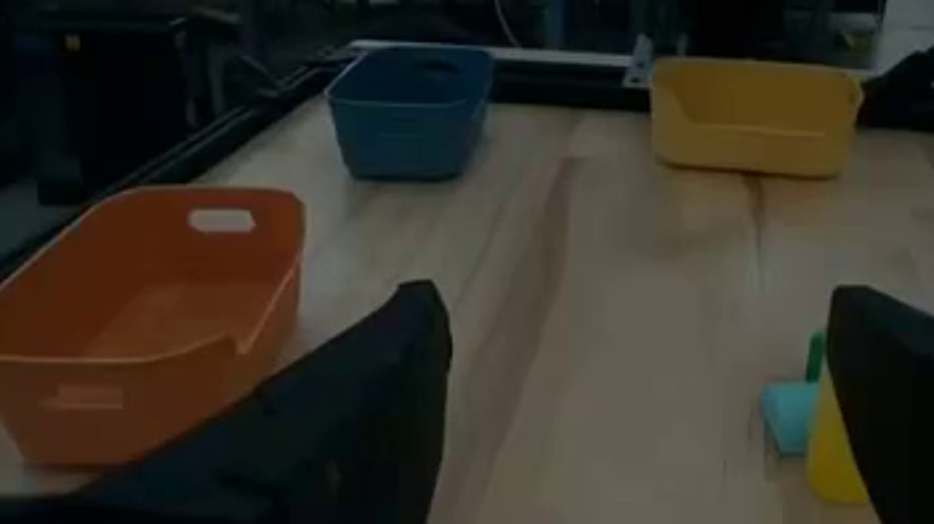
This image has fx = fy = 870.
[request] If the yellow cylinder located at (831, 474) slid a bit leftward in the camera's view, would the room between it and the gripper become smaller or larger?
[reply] Smaller
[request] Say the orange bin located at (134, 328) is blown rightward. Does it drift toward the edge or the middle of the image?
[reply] The middle
